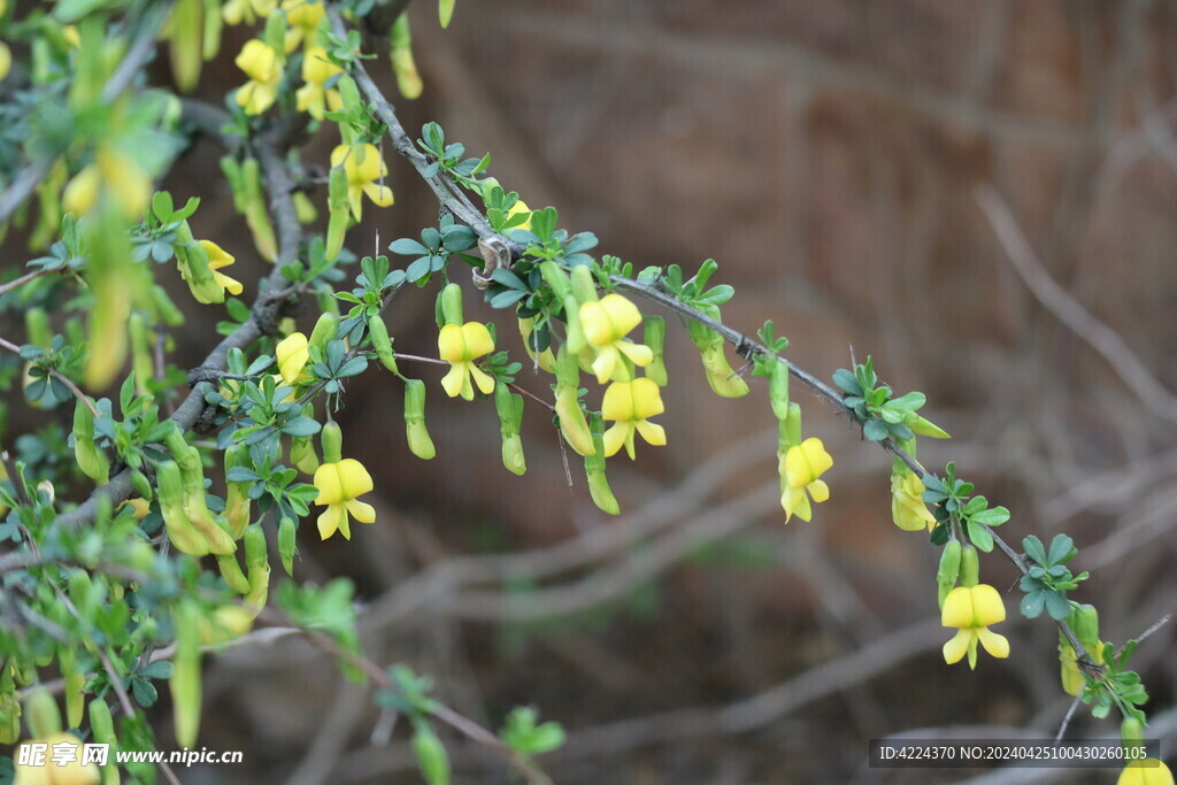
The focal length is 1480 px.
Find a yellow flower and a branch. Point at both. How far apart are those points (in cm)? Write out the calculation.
Yellow flower: at (612, 335), depth ≈ 31.2 cm
Branch: at (651, 293), depth ≈ 33.1 cm
Difference in the image plane ≈ 1.3 cm
Depth difference = 33.1 - 31.2 = 1.9 cm
Straight-line distance = sqrt(difference in the image plane^2 + depth difference^2) = sqrt(1.3^2 + 1.9^2) = 2.3 cm
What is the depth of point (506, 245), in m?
0.329
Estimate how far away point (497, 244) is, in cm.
32.8
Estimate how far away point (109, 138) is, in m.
0.235
